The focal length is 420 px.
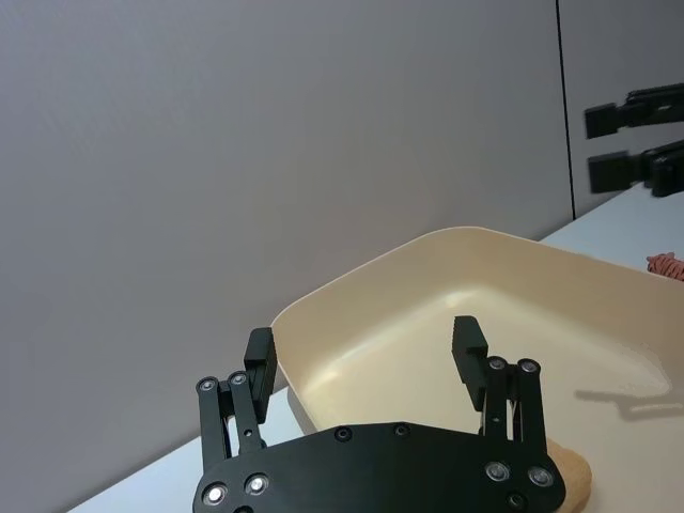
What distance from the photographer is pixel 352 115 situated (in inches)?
14.88

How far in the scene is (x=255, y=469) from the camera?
114 millimetres

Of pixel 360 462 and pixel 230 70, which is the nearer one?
pixel 360 462

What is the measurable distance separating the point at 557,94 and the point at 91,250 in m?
0.50

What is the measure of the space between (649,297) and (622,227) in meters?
0.26

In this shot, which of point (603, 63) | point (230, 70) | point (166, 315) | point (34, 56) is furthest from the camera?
point (603, 63)

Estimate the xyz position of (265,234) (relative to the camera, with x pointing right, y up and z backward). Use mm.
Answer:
(-69, 14, -370)

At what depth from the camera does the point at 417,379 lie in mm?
366

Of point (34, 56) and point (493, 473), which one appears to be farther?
point (34, 56)

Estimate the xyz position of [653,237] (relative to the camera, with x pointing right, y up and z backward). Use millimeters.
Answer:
(352, 14, -474)

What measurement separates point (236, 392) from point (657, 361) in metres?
0.30

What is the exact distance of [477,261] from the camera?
17.24 inches

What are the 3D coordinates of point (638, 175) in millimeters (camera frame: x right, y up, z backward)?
(140, 35, -199)

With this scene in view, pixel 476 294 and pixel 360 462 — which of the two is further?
pixel 476 294

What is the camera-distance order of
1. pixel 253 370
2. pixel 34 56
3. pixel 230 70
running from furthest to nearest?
pixel 230 70, pixel 34 56, pixel 253 370

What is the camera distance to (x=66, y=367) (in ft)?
1.06

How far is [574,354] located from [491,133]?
0.24 metres

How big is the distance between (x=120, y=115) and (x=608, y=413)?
15.78 inches

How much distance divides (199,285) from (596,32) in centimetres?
51.9

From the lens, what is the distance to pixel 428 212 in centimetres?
44.5

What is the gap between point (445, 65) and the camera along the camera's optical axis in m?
0.41

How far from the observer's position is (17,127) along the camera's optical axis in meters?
0.27

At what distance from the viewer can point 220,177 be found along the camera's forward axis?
340 mm
